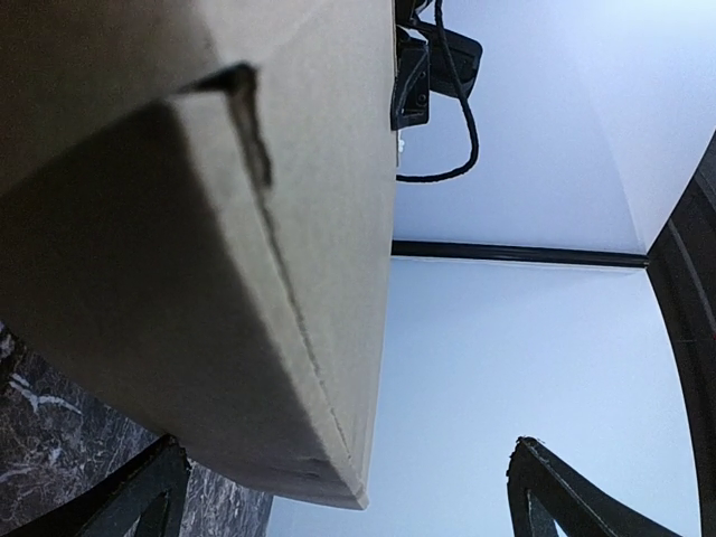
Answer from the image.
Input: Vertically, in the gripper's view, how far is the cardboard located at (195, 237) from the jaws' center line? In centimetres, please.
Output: up 7.5 cm
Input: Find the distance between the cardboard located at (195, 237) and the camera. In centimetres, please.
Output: about 3.5 cm
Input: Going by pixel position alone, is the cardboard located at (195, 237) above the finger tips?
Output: yes
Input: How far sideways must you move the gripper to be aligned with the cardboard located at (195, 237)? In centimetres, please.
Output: left 1.5 cm
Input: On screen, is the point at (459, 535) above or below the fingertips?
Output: below
